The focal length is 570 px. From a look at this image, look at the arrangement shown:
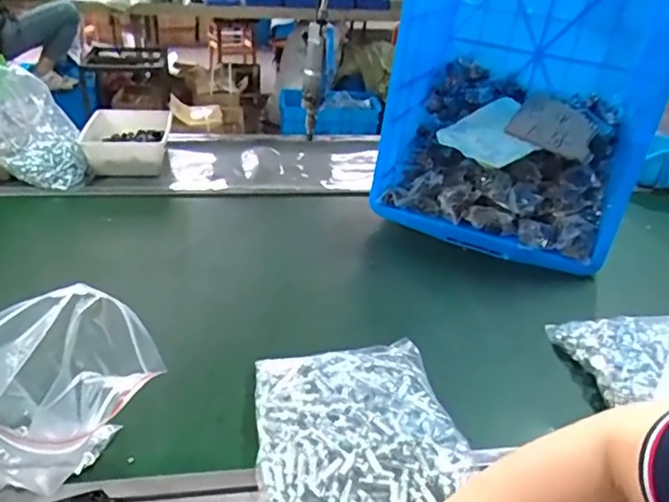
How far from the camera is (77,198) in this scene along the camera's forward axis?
3.245ft

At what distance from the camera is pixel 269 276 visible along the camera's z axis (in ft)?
2.71

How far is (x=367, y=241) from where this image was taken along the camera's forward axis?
0.92 metres

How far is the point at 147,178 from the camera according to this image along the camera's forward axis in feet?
3.56

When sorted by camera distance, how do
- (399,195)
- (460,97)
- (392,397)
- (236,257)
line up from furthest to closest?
(460,97) → (399,195) → (236,257) → (392,397)

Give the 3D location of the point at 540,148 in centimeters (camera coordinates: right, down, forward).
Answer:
(34.1, -17.0, 94.7)

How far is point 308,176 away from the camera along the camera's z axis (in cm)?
120.2

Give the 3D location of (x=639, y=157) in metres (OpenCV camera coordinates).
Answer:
(0.524, -0.160, 0.986)

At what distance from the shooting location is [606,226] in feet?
3.10

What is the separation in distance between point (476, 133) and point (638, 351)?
1.402 ft

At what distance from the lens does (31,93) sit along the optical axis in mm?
1074

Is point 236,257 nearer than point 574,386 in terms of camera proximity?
No

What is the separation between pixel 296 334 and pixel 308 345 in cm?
2.5

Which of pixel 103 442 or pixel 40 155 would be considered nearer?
pixel 103 442

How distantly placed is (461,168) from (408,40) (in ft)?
0.77

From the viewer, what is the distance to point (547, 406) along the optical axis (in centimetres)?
74.8

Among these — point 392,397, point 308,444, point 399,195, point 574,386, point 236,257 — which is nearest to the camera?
point 308,444

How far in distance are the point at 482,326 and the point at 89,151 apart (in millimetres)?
761

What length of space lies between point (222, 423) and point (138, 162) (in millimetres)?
637

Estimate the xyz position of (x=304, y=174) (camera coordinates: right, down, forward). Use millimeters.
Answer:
(-62, -162, 1196)

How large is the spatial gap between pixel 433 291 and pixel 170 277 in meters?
0.39

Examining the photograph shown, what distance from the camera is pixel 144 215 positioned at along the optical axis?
983 mm

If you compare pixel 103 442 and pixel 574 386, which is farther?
pixel 574 386
